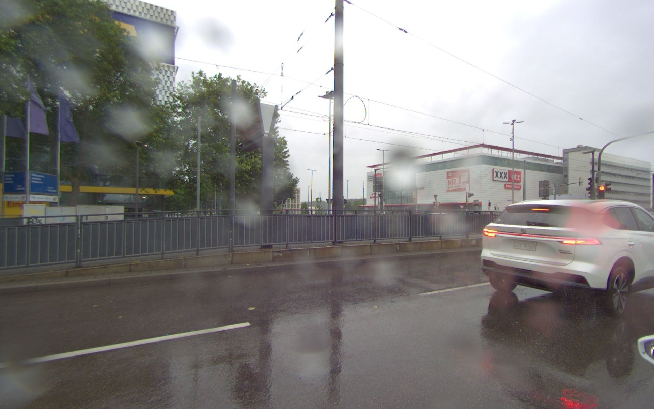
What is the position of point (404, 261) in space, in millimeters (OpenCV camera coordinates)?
(2273, 1599, 10206)

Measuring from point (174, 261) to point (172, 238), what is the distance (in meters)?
0.48

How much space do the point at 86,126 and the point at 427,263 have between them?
34490 millimetres

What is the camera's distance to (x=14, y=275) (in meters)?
5.71

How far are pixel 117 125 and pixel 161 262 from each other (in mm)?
27993

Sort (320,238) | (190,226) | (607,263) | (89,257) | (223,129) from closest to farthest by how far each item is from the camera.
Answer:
(607,263) < (89,257) < (190,226) < (320,238) < (223,129)

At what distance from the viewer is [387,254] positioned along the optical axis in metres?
9.44

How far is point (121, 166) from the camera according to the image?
3587cm

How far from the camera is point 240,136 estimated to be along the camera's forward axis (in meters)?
9.59

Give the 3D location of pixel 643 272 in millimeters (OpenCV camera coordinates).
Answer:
(4947, 989, 5287)

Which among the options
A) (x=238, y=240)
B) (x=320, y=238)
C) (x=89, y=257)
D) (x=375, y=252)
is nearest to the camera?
(x=89, y=257)

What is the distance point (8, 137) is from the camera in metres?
27.7

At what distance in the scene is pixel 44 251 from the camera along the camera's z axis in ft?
19.9

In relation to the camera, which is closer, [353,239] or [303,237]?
[303,237]

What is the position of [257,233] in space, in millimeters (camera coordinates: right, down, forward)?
(-1753, 617, 8181)

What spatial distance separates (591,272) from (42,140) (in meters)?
41.3

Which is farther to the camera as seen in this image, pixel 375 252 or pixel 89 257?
pixel 375 252

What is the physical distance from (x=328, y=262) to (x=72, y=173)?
33188 millimetres

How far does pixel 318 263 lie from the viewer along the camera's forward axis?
8.31m

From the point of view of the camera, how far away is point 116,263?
6568mm

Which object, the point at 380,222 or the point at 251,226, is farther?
the point at 380,222

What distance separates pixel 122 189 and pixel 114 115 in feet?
72.6

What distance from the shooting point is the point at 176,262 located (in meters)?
7.07
